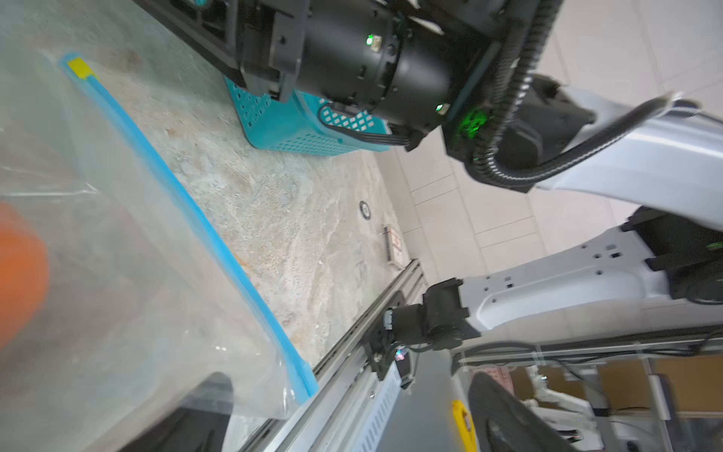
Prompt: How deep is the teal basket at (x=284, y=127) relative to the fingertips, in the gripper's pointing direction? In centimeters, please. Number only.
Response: 22.1

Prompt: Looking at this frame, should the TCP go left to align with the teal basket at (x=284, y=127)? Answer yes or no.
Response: yes

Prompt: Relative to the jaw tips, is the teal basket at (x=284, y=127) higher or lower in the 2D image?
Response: higher

